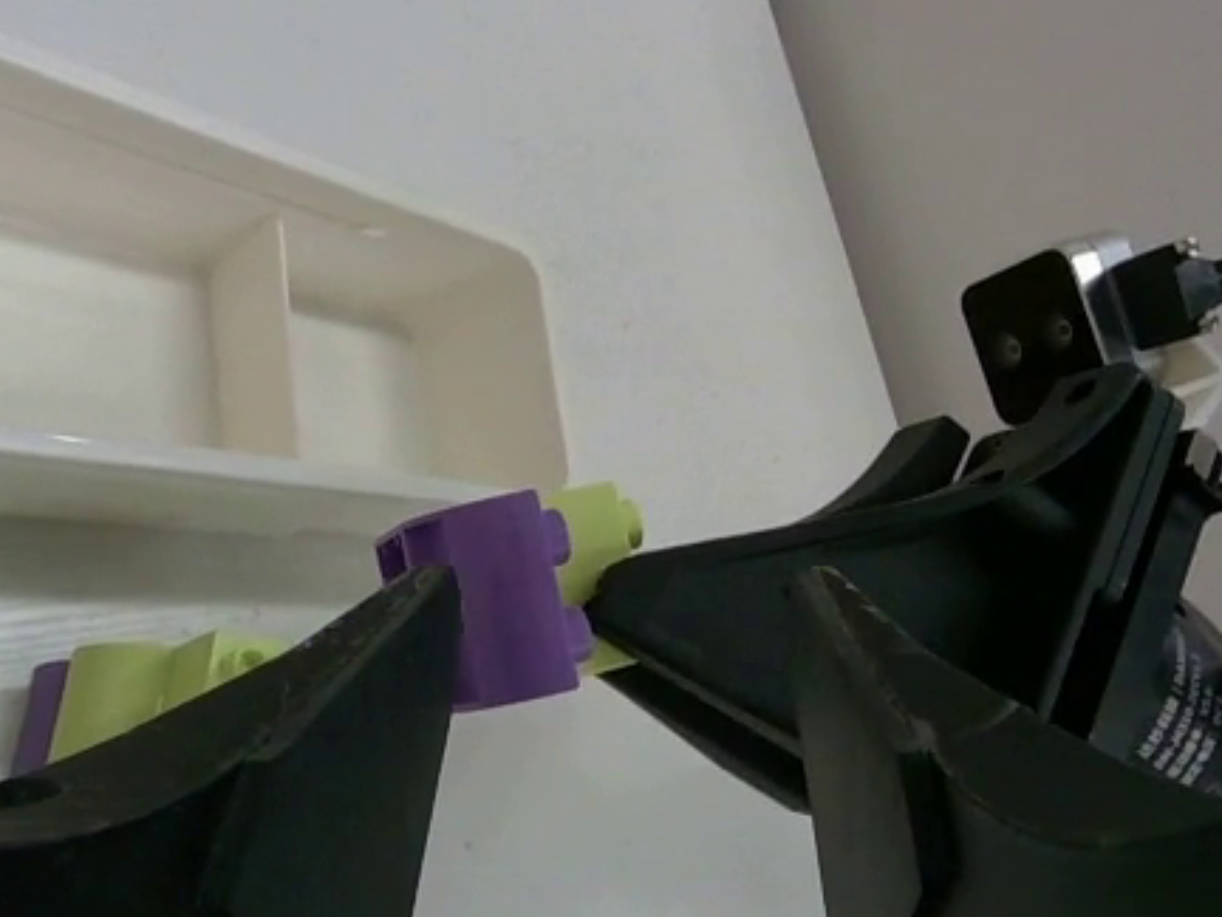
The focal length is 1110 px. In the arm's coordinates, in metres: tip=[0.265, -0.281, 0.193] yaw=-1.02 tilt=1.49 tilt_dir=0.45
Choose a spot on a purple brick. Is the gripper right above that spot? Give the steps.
Purple brick: at (502, 544)
Going straight down, the gripper lands at: (21, 820)
Error right in the picture ≈ -0.002 m
Error up in the picture ≈ 0.016 m
Picture right, in the arm's axes = (cos(yaw), sin(yaw)) = (cos(-1.02), sin(-1.02)) = (0.523, -0.852)
Picture up, in the arm's axes = (-sin(yaw), cos(yaw)) = (0.852, 0.523)
Move = error right × picture right + error up × picture up = -0.002 × (0.523, -0.852) + 0.016 × (0.852, 0.523) = (0.013, 0.010) m
New position = tip + move = (0.265, -0.281) + (0.013, 0.010) = (0.278, -0.271) m
Length of the move = √(0.013² + 0.010²) = 0.016 m
Lined up (within 0.02 m)? 0.016 < 0.02, so yes
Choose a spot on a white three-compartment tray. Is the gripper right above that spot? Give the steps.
White three-compartment tray: at (63, 298)
Going straight down, the gripper lands at: (21, 820)
Error right in the picture ≈ -0.033 m, after correcting for the viewing angle (in raw pixels, the point is right of the landing spot)
Error up in the picture ≈ 0.130 m
Picture right, in the arm's axes = (cos(yaw), sin(yaw)) = (cos(-1.02), sin(-1.02)) = (0.523, -0.852)
Picture up, in the arm's axes = (-sin(yaw), cos(yaw)) = (0.852, 0.523)
Move = error right × picture right + error up × picture up = -0.033 × (0.523, -0.852) + 0.130 × (0.852, 0.523) = (0.094, 0.096) m
New position = tip + move = (0.265, -0.281) + (0.094, 0.096) = (0.359, -0.185) m
Length of the move = √(0.094² + 0.096²) = 0.134 m
Lined up (within 0.02 m)? 0.134 ≥ 0.02, so no
